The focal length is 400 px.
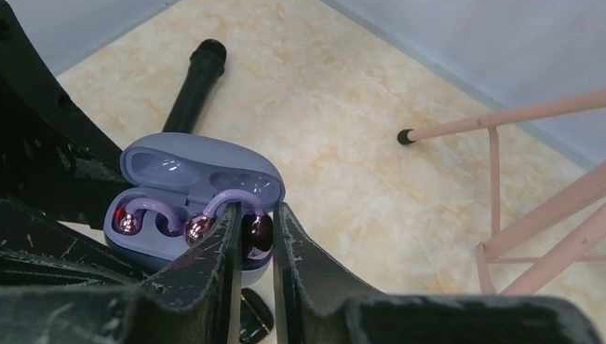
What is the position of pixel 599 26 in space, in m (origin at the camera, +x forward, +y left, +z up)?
(0.456, -0.322, 0.159)

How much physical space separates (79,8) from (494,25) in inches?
23.39

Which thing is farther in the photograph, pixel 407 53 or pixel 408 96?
pixel 407 53

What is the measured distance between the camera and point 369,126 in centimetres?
54.4

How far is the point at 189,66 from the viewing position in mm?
529

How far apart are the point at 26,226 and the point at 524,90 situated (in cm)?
60.4

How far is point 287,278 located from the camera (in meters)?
0.084

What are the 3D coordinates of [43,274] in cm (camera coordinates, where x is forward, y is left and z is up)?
(12.7, 8.6, -3.4)

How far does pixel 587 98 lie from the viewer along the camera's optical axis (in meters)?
0.279

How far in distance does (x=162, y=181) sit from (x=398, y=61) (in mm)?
524

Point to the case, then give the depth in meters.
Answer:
(193, 166), 0.143 meters

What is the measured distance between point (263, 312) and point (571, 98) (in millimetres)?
317

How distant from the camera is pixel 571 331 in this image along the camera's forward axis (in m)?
0.035

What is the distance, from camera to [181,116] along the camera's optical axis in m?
0.494

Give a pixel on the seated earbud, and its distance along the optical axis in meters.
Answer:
(141, 210), 0.141 meters

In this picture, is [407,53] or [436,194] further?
[407,53]

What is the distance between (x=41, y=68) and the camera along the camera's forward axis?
135 mm

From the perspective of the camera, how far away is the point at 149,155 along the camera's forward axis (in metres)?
0.141
